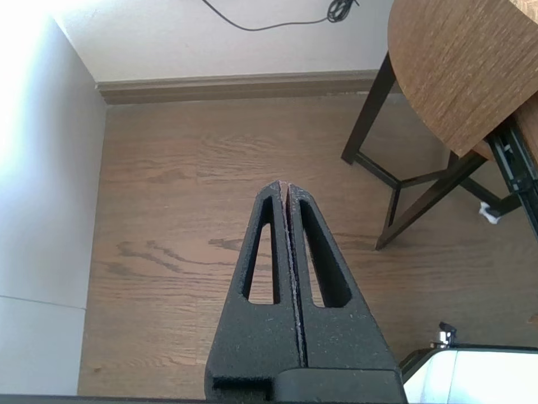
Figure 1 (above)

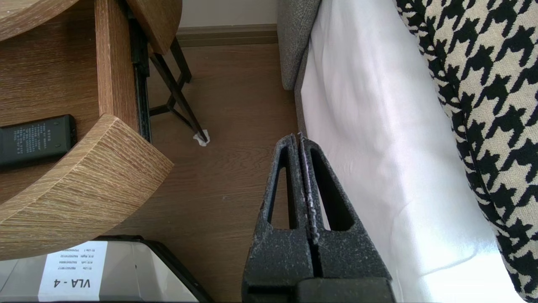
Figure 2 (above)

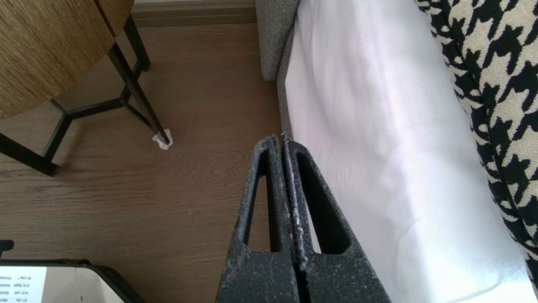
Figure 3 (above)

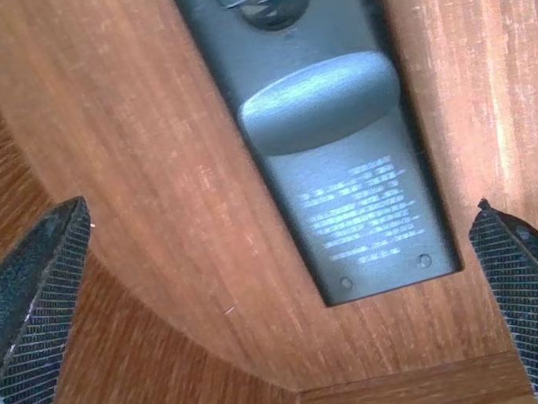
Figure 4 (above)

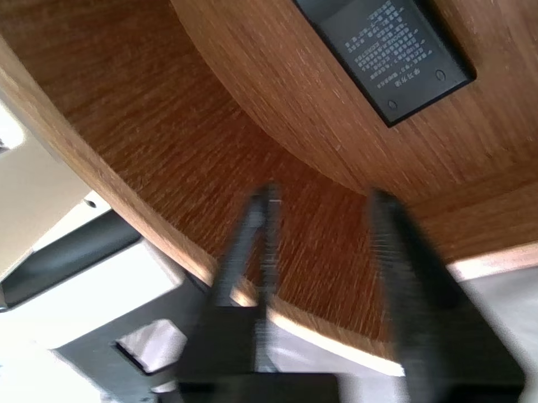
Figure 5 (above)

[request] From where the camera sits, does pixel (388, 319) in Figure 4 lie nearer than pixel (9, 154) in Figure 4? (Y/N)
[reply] N
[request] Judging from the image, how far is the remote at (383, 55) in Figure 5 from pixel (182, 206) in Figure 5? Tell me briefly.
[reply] Close to 5.1 inches.
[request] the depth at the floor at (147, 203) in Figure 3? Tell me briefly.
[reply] I'd estimate 28.7 inches.
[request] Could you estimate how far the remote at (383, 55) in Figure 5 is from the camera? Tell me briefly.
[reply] 7.1 inches.
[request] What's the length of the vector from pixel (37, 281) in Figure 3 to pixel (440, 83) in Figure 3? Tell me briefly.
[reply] Just about 21.1 inches.
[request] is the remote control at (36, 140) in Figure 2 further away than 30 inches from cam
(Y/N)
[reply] N
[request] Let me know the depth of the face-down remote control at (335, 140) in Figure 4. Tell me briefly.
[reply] It's roughly 6.0 inches from the lens.
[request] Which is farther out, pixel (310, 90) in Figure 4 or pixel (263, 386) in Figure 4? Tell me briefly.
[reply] I'd go with pixel (263, 386) in Figure 4.
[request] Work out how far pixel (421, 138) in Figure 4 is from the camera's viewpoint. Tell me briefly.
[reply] Roughly 6.3 inches from the viewpoint.
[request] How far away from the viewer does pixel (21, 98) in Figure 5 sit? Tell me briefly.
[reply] Approximately 6.3 inches.
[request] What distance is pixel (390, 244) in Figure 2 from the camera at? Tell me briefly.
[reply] Looks like 7.1 inches.
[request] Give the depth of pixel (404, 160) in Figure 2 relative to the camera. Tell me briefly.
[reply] That's 6.9 inches.
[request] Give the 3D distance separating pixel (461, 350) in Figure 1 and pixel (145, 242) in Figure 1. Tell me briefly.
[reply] Roughly 24.6 inches in a straight line.
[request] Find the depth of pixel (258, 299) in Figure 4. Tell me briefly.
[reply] 8.4 inches or so.
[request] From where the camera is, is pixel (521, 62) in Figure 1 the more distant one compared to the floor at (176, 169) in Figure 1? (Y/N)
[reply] N
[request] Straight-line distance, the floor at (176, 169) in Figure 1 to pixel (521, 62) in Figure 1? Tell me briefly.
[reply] It's about 28.0 inches.
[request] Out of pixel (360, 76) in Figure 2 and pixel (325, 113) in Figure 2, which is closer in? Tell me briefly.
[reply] Pixel (360, 76) in Figure 2 is closer to the camera.
